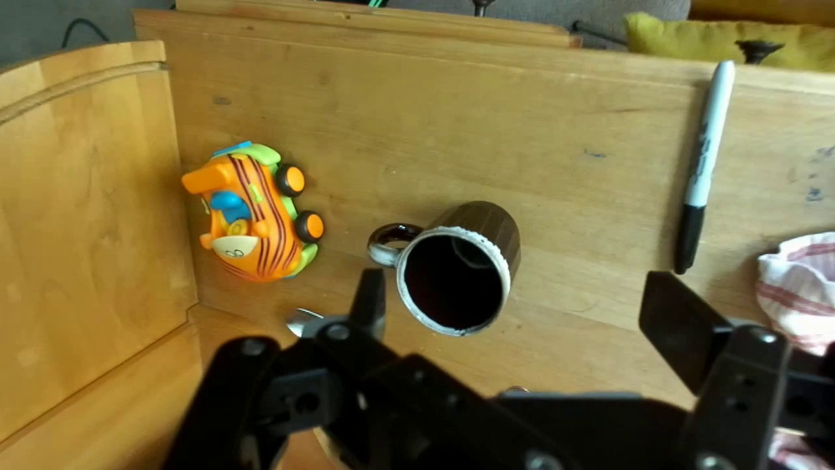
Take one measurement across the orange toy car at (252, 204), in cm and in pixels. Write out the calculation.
True size ~ 11.5 cm
Opposite edges: (234, 146), (276, 278)
Size in pixels = sqrt((276 - 234)**2 + (278 - 146)**2) = 139 px
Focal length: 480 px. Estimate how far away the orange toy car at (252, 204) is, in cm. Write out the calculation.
Depth = focal length * true size / size in pixels = 480 * 11.5 / 139 = 39.7 cm
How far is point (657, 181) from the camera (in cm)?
31.9
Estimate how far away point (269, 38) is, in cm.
38.4
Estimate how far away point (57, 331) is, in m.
0.39
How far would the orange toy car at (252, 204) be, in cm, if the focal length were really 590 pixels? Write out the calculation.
Depth = focal length * true size / size in pixels = 590 * 11.5 / 139 = 48.8 cm
